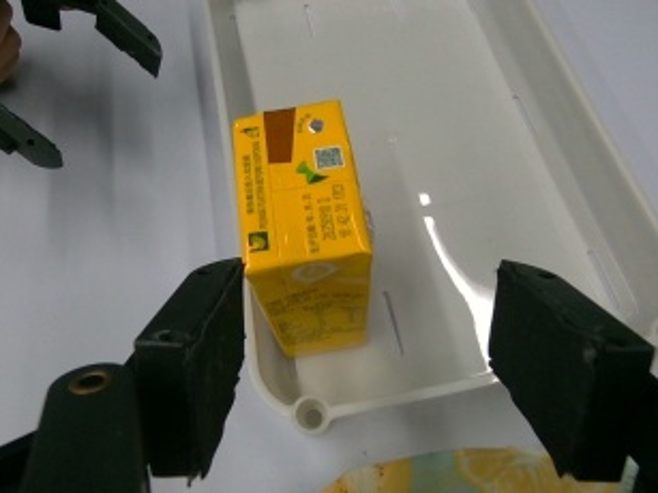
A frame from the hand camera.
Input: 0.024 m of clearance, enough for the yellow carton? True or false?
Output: False.
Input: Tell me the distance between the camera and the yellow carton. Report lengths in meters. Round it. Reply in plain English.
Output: Looks like 0.14 m.
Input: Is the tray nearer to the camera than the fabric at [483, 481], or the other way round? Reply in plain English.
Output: The fabric is nearer the lens.
